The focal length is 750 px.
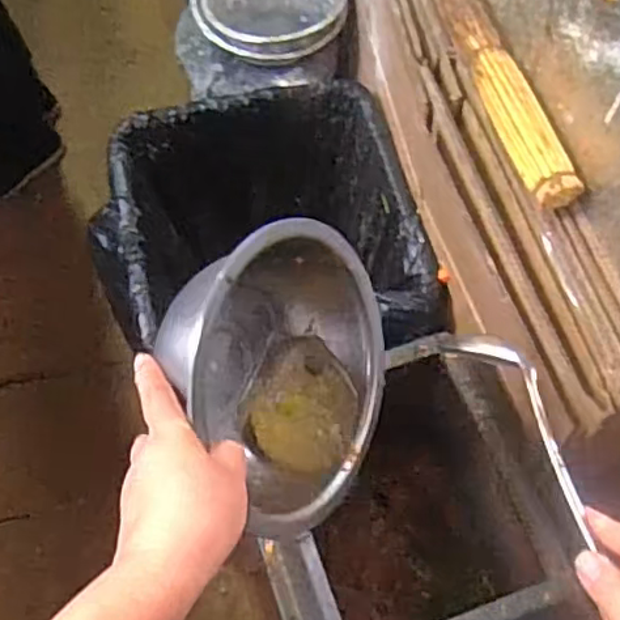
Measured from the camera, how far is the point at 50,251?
167.2 centimetres

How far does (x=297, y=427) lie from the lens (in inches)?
24.59

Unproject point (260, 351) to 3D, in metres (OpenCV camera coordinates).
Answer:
(-0.041, 0.035, 0.633)

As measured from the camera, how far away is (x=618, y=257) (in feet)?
2.335

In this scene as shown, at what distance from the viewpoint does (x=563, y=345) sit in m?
0.712

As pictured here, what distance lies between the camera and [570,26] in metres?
0.702

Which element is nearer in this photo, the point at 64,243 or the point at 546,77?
the point at 546,77

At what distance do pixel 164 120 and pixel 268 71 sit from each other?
246mm

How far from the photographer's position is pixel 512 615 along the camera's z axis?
0.701m

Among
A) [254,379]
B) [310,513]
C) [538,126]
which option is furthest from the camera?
[538,126]

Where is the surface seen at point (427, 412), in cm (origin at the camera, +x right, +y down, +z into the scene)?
(18.8, 16.5, 120.1)

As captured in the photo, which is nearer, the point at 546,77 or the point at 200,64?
the point at 546,77

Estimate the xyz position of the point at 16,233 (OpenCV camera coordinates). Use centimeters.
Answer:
(-63.5, -16.5, 162.6)

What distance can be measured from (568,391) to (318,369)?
9.53 inches

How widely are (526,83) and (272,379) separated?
413 millimetres

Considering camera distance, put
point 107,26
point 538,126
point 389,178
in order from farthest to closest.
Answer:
point 107,26, point 389,178, point 538,126

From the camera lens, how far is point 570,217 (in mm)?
753

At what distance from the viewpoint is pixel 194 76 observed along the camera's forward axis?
1.202 m

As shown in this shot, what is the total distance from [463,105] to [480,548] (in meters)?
0.670

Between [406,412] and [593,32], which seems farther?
[406,412]

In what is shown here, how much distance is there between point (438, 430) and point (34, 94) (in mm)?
1146

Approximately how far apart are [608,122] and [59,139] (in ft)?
4.518

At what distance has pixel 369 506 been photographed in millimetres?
1151
